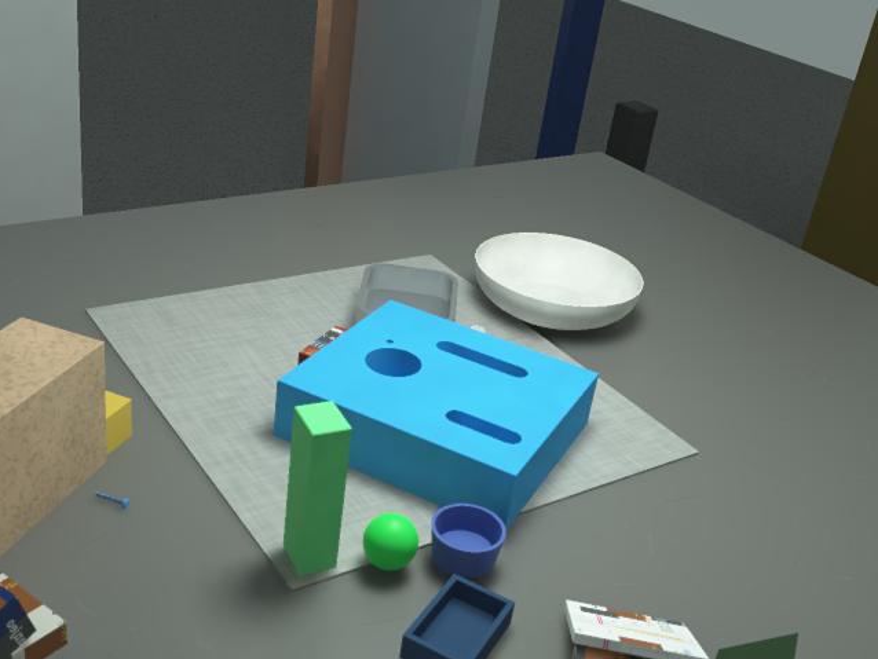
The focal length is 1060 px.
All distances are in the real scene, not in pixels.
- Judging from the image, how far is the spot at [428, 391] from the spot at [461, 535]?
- approx. 0.14 meters
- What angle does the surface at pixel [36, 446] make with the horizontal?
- approx. 90°
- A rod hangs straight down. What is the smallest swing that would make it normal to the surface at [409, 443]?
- approx. 90°
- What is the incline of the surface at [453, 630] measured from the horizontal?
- approx. 0°
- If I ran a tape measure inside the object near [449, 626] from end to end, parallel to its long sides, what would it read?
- approx. 0.07 meters
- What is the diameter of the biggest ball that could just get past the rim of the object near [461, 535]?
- approx. 0.05 meters
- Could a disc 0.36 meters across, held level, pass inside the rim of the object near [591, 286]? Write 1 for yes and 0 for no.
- 0
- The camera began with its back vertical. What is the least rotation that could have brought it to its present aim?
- approx. 28°
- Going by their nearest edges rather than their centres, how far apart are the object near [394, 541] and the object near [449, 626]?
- approx. 0.03 meters
